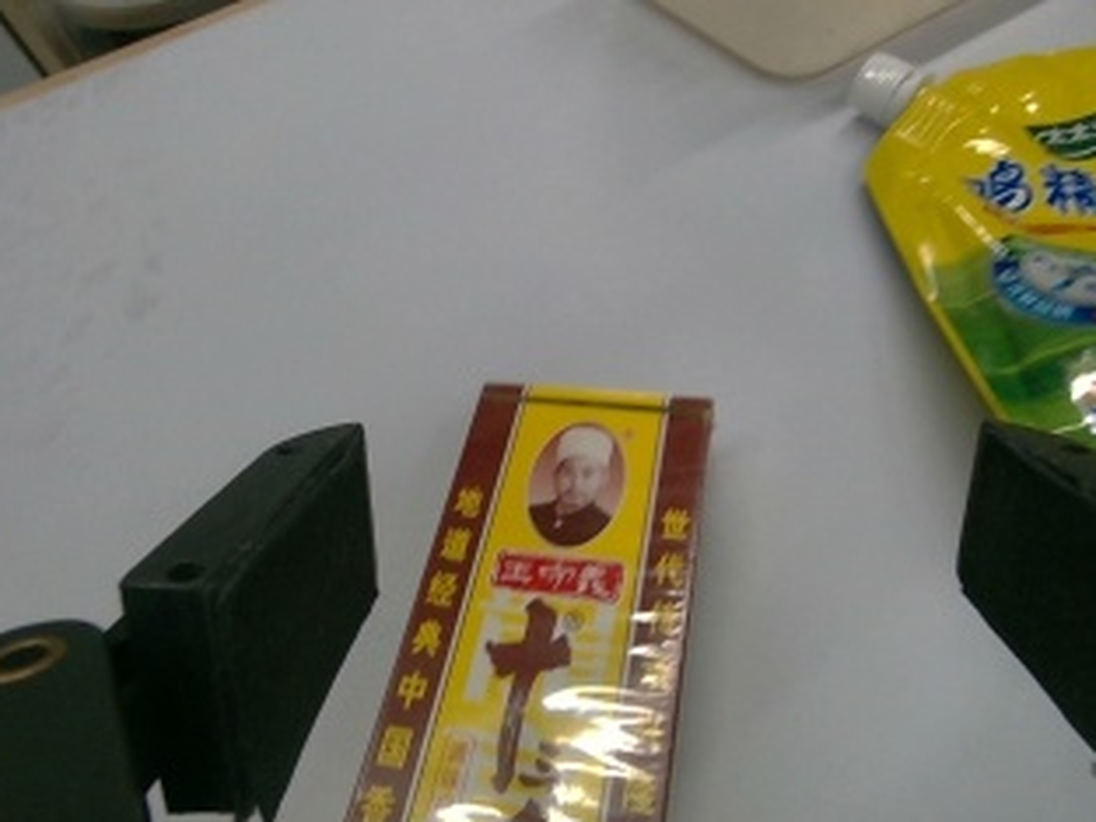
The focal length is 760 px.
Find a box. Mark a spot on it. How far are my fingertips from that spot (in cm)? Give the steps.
Where the fingertips would meet: pixel (650, 470), depth ≈ 11.4 cm
Box: pixel (519, 746), depth ≈ 14.3 cm
Ahead = object depth - fingertip depth = 14.3 - 11.4 = 2.9 cm
Right of the fingertips ≈ -2.2 cm
Down from the fingertips ≈ 5.4 cm
Distance = sqrt(ahead^2 + right^2 + down^2) = sqrt(2.9^2 + (-2.2)^2 + 5.4^2) = 6.5 cm
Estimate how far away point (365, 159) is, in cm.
29.6
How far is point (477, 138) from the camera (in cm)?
29.6
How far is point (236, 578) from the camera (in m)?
0.07
